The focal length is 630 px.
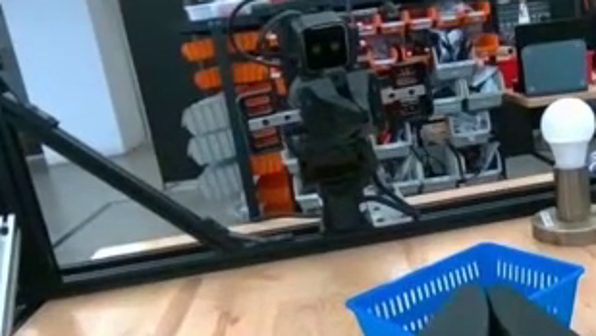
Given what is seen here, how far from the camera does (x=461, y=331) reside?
3.15 inches

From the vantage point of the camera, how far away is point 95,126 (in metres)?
4.935

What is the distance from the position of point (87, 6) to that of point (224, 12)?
2609 millimetres

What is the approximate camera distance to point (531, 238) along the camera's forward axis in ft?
2.169

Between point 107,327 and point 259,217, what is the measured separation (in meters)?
1.994

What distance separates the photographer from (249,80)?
2.498 m

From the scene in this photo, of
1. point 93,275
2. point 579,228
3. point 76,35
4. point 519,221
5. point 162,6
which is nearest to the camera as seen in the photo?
point 579,228

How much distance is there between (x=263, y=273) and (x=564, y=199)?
0.349 metres

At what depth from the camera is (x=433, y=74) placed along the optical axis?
7.063 ft

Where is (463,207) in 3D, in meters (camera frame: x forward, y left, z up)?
(0.767, -0.209, -0.050)

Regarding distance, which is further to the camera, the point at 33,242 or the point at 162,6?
the point at 162,6

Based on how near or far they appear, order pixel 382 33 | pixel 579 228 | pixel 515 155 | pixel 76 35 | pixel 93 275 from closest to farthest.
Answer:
pixel 579 228, pixel 93 275, pixel 382 33, pixel 515 155, pixel 76 35

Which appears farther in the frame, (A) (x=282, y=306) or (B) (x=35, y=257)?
(B) (x=35, y=257)

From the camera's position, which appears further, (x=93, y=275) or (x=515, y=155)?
(x=515, y=155)

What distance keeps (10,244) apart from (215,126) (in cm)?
196.9

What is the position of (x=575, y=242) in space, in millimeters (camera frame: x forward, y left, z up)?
(616, -291, -78)

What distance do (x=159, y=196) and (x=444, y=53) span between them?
162.9cm

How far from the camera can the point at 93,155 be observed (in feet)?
2.492

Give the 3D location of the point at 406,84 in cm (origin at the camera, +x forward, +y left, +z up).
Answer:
(217.4, -38.1, 29.3)

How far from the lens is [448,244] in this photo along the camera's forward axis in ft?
2.301

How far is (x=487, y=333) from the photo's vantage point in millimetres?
80

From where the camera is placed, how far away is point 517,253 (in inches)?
19.45

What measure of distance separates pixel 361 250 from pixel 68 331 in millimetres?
316
